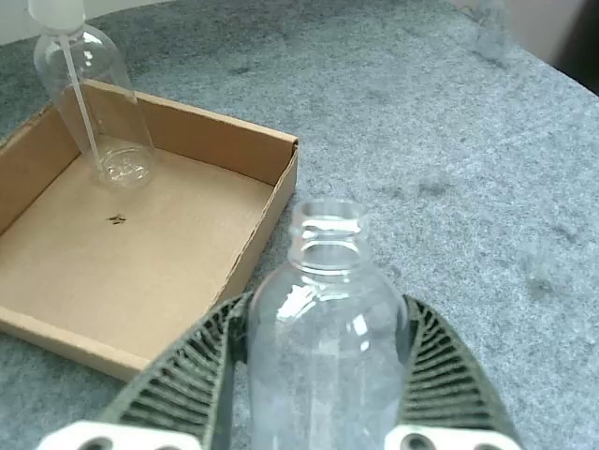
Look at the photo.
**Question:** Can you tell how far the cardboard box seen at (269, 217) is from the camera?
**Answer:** ~23.8 centimetres

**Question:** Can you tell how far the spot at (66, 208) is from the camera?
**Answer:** ~26.4 centimetres

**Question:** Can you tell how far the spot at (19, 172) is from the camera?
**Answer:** ~25.2 centimetres

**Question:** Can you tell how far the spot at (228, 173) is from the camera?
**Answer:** ~28.7 centimetres

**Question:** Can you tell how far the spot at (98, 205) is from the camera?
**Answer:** ~26.6 centimetres

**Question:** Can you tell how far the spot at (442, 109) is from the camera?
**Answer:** ~34.2 centimetres

